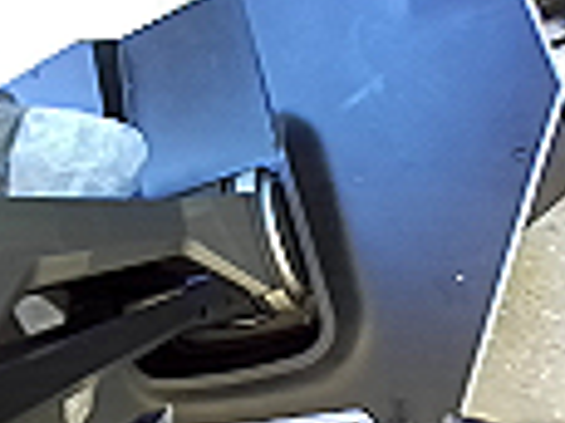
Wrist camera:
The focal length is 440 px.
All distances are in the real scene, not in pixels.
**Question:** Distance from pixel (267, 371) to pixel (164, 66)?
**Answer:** Close to 375 mm.

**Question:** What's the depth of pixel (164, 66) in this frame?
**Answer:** Around 531 mm.

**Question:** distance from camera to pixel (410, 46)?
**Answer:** Looks like 392 mm.

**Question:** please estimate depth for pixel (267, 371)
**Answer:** Depth: 363 mm.

